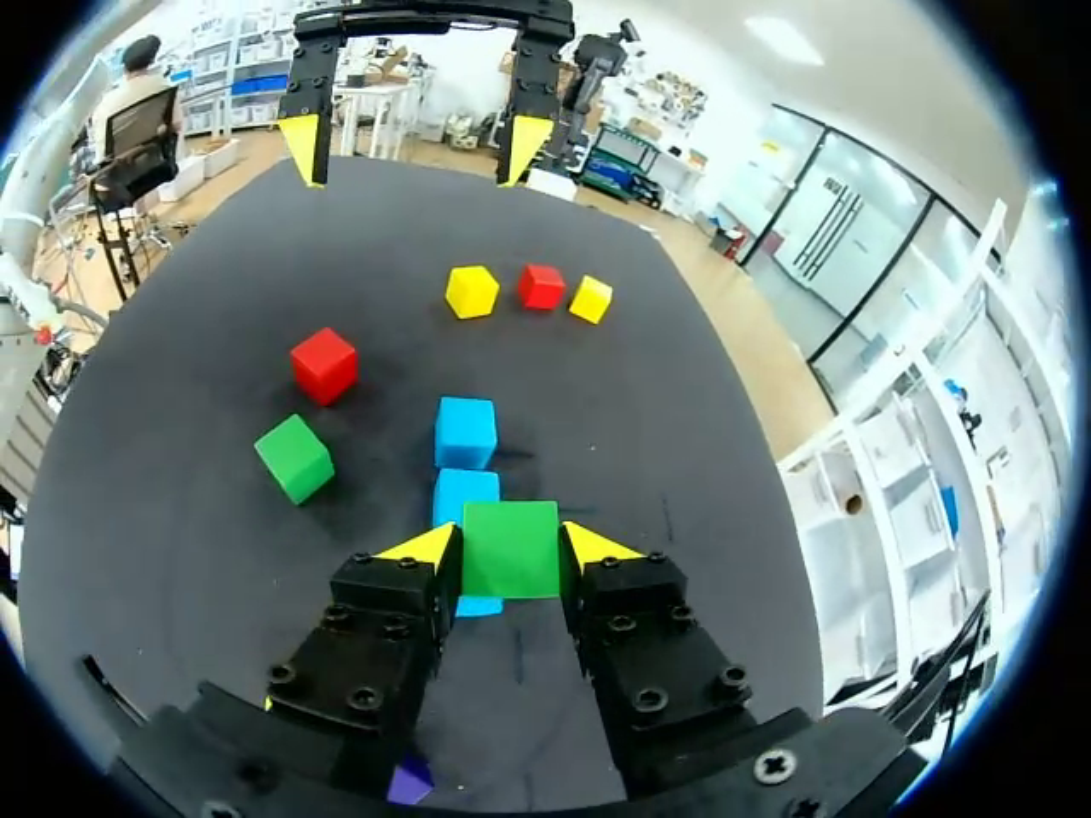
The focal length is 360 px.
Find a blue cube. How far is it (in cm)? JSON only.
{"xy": [467, 418], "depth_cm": 19.5}
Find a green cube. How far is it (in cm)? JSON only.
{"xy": [508, 537], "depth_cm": 10.0}
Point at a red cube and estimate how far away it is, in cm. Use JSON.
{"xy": [324, 362], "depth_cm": 18.5}
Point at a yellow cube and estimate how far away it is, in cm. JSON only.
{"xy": [471, 285], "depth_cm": 26.9}
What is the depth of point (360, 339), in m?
0.241
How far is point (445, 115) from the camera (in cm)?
281.5
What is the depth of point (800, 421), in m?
1.901
